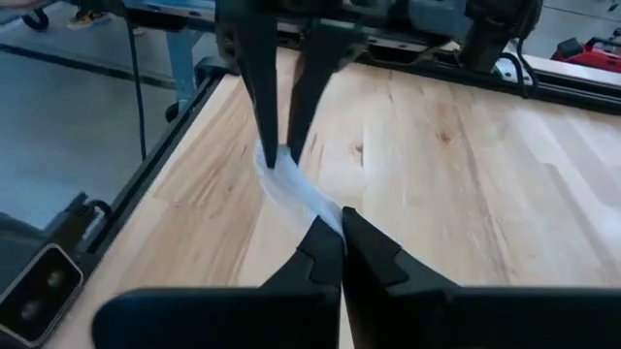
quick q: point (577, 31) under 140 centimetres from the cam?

no

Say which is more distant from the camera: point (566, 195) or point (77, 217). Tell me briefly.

Point (566, 195) is deeper.

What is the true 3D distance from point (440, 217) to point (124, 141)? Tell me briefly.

Straight line: 141.1 centimetres.

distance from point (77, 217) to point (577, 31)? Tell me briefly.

roughly 420.6 centimetres

